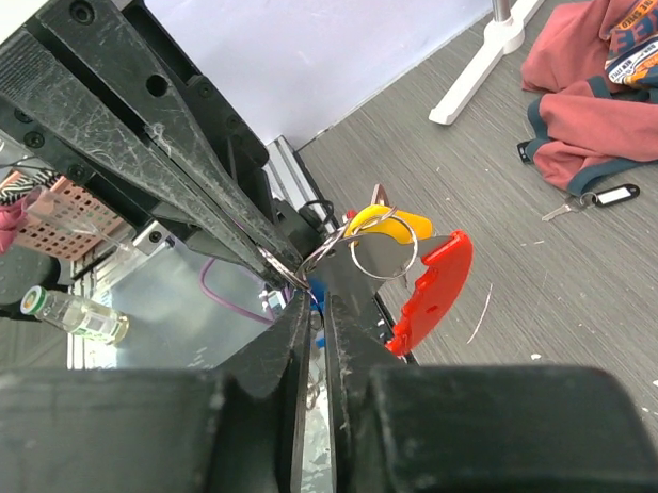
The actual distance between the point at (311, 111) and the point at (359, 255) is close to 70 cm.
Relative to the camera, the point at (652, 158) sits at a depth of 47 cm.
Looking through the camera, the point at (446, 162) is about 62 cm away.
